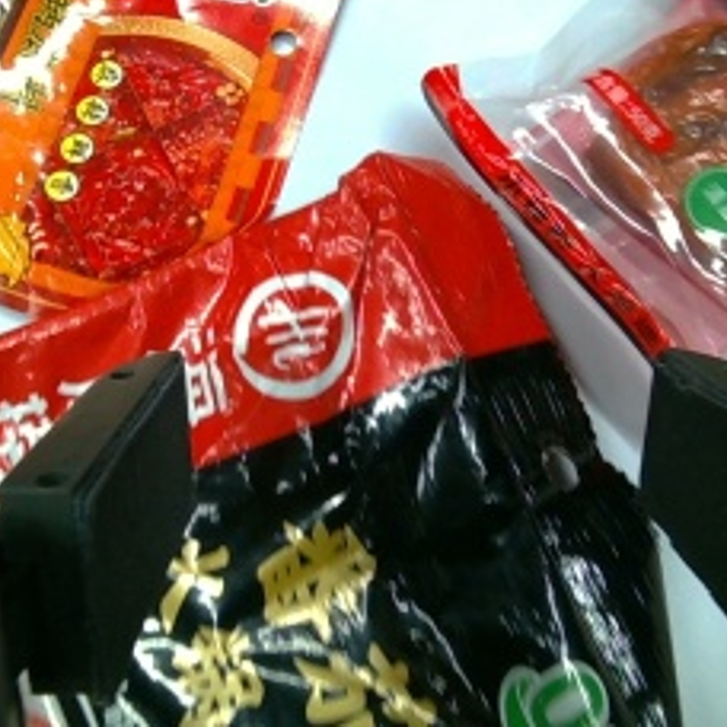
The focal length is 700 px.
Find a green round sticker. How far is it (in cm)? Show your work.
Location: (725, 196)
Edge pixels: (723, 167), (723, 231)
Size in the image = 231 − 167 = 64 px
Actual size ≈ 1.5 cm
Depth = focal length × actual size ÷ size in the image = 700 × 1.5 ÷ 64 = 16.4 cm
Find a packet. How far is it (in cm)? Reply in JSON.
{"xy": [409, 578], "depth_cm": 13.0}
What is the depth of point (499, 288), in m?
0.15
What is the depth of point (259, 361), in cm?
14.2
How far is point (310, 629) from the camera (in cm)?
13.1
